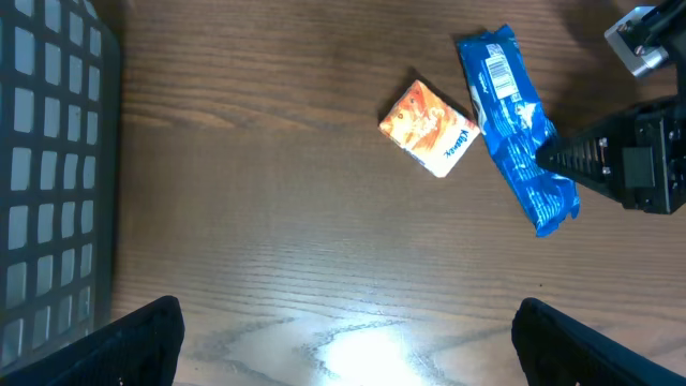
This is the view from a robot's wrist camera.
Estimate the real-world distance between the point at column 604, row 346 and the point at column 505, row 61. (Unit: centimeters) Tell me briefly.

28.1 cm or so.

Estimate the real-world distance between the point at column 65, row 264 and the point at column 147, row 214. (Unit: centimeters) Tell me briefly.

8.6 cm or so.

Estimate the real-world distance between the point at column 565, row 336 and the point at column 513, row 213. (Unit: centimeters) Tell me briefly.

28.3 cm or so.

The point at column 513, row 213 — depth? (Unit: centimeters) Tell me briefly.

Estimated at 33.3 cm.

